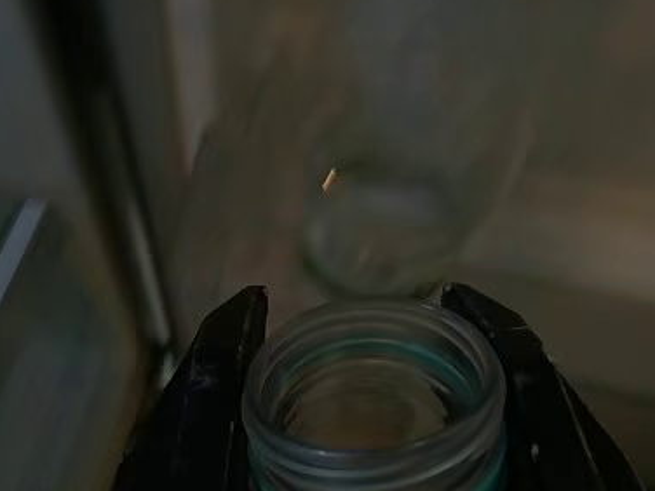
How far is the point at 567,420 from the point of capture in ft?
0.244

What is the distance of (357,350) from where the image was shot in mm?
85

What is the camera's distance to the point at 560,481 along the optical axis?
6.9 cm

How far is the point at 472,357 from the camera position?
0.268 feet

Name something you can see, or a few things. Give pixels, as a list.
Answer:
- teal-capped bottle [445,70]

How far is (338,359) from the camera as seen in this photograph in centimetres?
8.5

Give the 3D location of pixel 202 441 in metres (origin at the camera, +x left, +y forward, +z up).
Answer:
(0.013, 0.072, -0.020)

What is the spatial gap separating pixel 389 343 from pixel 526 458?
21 millimetres

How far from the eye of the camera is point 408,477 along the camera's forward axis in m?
0.070

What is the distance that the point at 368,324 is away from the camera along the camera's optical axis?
0.281 feet

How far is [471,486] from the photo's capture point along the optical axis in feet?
0.232

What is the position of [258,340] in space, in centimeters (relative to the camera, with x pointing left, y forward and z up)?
(0.9, 9.0, -1.2)
